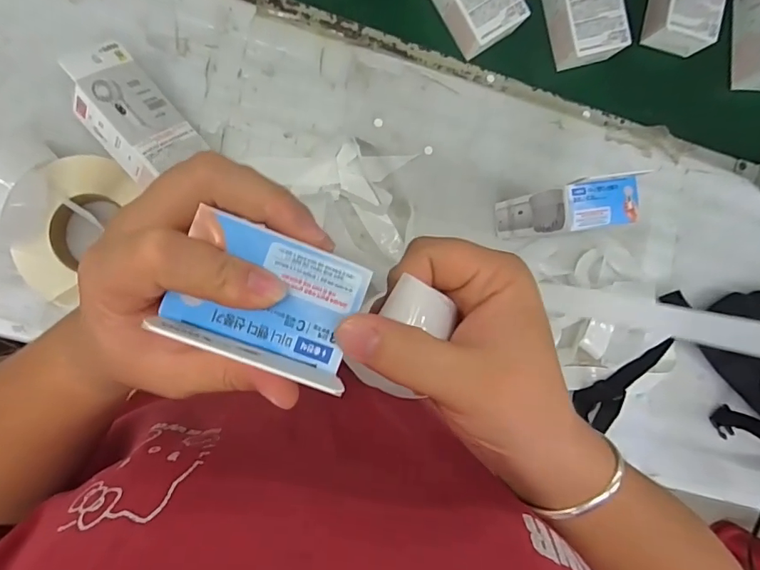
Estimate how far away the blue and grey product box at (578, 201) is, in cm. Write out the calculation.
Edge pixels: (495, 217), (639, 197)
Real span: about 15.1 cm
Span in pixels = sqrt((639 - 495)^2 + (217 - 197)^2) = 145 px
Focal length: about 470 px
Distance = focal length * real span / span in pixels = 470 * 15.1 / 145 = 48.9 cm
